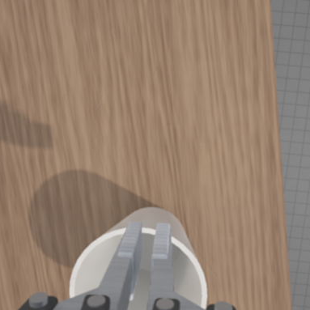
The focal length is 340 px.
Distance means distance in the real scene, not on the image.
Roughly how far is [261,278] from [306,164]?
10.8cm

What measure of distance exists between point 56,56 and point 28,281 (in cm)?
20.4

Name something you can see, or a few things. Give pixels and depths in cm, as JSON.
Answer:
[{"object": "cup", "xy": [102, 256], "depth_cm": 25.6}]

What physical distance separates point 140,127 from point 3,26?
142 mm

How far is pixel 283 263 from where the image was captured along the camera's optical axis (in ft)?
0.959

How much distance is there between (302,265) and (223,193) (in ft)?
0.314

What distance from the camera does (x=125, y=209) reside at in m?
0.299

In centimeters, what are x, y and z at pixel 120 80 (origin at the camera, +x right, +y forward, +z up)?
(-2.9, 28.6, 6.3)

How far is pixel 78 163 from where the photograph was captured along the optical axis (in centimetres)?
29.8

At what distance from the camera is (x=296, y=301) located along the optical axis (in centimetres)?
29.6

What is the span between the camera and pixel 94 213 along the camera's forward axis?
0.302m

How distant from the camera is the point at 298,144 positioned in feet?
0.918

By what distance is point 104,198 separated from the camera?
29.9 cm

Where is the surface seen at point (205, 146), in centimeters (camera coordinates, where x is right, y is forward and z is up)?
(4.3, 28.6, 0.7)

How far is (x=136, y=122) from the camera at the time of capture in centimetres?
28.9
